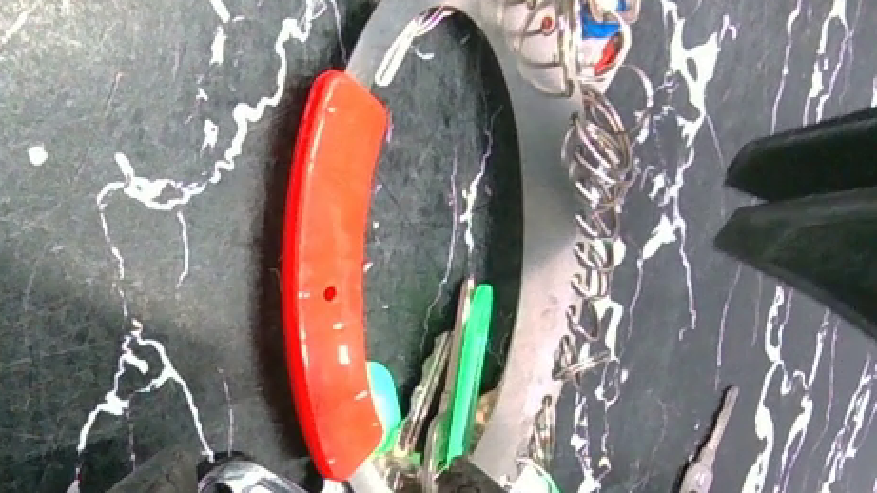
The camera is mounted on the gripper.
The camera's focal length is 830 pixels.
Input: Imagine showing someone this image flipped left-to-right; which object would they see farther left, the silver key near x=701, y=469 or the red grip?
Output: the silver key
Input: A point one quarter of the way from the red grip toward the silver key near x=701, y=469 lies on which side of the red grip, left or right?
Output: right
